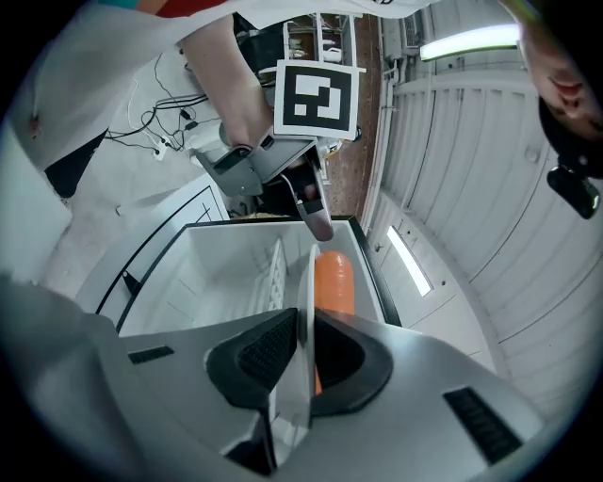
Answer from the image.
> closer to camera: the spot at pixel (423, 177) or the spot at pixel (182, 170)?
The spot at pixel (182, 170).
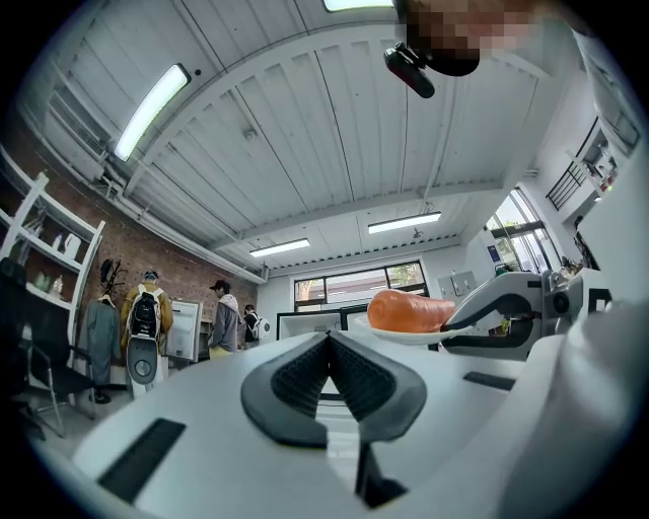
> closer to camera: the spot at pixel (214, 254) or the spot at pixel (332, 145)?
The spot at pixel (332, 145).
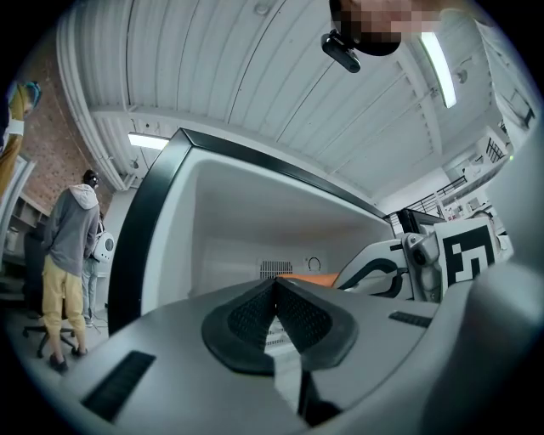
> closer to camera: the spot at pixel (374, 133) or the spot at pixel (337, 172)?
The spot at pixel (374, 133).
